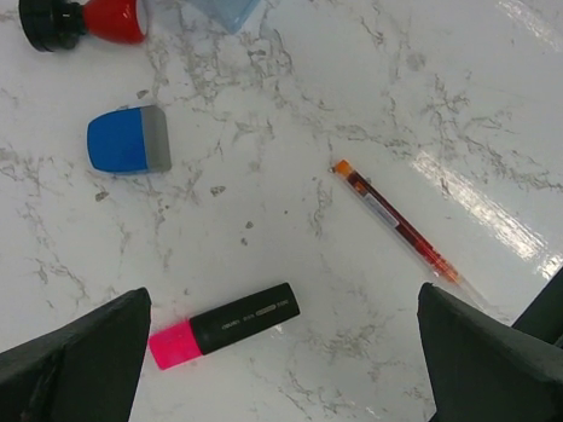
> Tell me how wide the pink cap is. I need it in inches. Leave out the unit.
1.2
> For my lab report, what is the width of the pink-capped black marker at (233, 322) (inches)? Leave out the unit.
1.0
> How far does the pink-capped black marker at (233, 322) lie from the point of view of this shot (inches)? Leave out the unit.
12.6
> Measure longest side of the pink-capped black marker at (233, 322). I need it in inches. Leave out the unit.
4.1
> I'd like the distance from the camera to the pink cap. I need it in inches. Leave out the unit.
12.7
